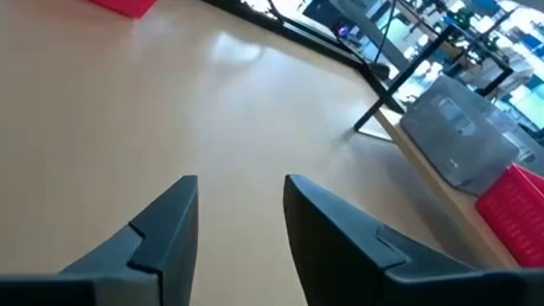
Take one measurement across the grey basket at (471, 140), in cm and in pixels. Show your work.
Actual span: about 9.7 cm
Opposite edges: (449, 182), (508, 117)
Span in the image = sqrt((508 - 449)^2 + (182 - 117)^2) = 88 px
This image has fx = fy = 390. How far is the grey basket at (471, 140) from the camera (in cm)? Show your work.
Depth = focal length * actual span / span in the image = 390 * 9.7 / 88 = 43.0 cm
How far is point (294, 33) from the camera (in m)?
0.65
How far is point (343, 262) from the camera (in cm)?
7.3
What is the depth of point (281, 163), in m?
0.37
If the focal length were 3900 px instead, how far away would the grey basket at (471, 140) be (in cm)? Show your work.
Depth = focal length * actual span / span in the image = 3900 * 9.7 / 88 = 429.9 cm
